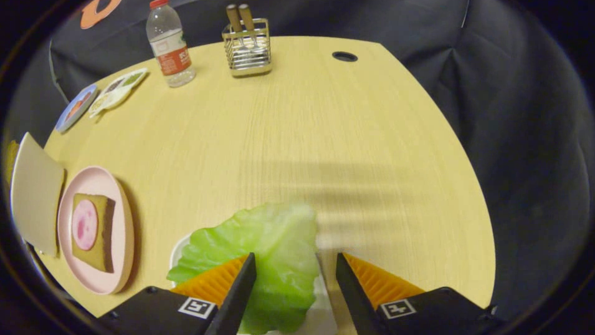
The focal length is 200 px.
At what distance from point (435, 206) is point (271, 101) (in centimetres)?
26.7

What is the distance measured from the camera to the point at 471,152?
521mm

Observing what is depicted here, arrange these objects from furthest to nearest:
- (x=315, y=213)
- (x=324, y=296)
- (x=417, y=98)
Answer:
(x=417, y=98) → (x=315, y=213) → (x=324, y=296)

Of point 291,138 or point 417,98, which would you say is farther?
point 417,98

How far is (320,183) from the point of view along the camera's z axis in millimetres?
201

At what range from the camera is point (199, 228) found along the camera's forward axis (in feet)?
0.560

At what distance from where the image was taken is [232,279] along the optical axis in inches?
4.02

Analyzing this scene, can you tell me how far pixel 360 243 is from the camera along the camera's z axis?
16.4cm

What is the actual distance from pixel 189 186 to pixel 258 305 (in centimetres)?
15.5

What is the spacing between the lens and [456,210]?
177mm

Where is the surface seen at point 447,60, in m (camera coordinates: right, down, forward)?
(0.578, -0.485, 0.494)

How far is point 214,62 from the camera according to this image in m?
0.365

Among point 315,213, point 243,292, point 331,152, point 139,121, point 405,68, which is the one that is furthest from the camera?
point 405,68

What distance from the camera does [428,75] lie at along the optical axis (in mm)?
607

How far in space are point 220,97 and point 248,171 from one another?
172mm

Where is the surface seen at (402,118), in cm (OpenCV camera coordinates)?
(15.6, -8.4, 26.2)

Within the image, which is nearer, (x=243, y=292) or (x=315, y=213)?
(x=243, y=292)

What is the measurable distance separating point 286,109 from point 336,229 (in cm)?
18.8

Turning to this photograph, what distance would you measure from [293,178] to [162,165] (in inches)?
6.66

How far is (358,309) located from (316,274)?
72mm

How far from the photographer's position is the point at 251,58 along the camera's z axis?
28.6cm

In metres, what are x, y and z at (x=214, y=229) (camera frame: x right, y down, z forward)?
(-0.076, 0.064, 0.164)

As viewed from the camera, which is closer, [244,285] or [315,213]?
[244,285]
